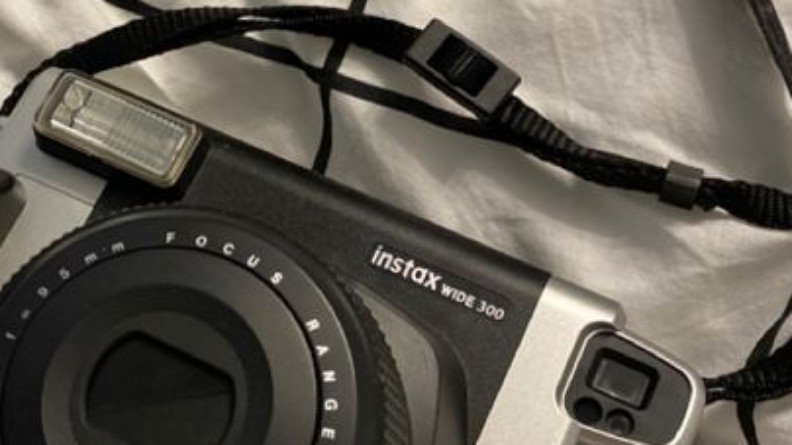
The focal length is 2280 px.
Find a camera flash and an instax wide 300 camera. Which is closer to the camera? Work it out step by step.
Camera flash: at (118, 128), depth ≈ 43.3 cm
Instax wide 300 camera: at (185, 432), depth ≈ 38.1 cm
Compare the depths: 38.1 < 43.3
Closer: instax wide 300 camera
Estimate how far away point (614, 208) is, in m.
0.450
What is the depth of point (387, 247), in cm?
42.1
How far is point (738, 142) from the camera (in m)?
0.452
